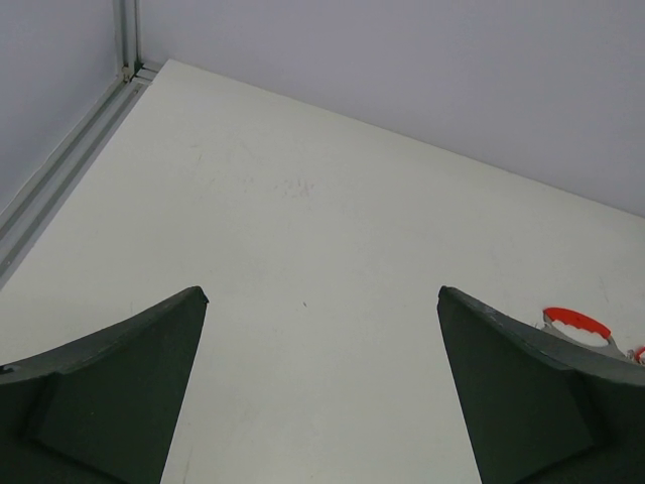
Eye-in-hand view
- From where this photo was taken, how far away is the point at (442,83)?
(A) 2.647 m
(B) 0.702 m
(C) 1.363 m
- (B)
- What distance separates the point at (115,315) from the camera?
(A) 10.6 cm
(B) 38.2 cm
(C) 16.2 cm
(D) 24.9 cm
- (B)
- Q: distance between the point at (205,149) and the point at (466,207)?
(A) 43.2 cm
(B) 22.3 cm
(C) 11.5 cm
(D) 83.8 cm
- (A)
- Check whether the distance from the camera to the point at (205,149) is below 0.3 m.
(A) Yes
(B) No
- (B)
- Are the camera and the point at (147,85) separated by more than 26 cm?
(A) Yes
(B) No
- (A)
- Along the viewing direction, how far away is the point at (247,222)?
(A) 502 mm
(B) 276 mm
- (A)
